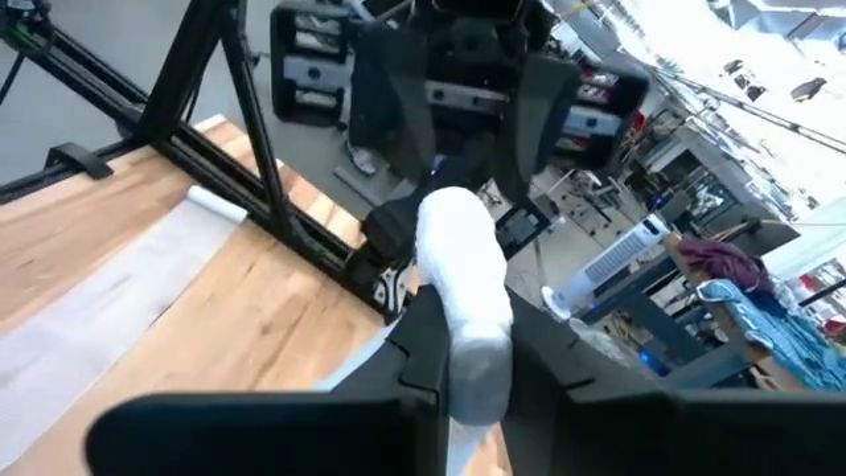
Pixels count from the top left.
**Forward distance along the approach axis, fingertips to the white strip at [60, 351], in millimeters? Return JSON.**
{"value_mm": 220}

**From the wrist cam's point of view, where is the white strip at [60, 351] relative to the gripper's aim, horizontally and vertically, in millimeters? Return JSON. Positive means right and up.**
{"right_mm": -333, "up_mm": -173}

